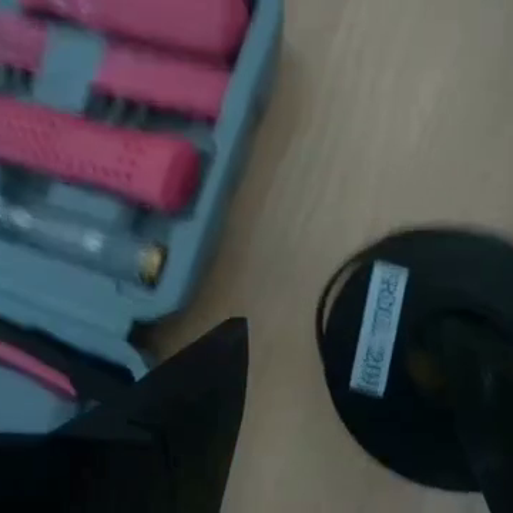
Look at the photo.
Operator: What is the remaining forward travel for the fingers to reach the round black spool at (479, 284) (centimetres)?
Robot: 2.5 cm
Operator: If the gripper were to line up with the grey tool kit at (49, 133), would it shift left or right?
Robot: left
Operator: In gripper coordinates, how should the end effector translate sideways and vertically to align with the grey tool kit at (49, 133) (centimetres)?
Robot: 9.6 cm left; 4.3 cm up
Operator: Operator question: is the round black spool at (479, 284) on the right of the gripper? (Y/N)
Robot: Y
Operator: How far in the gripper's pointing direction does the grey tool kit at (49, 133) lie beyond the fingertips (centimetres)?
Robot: 6.4 cm
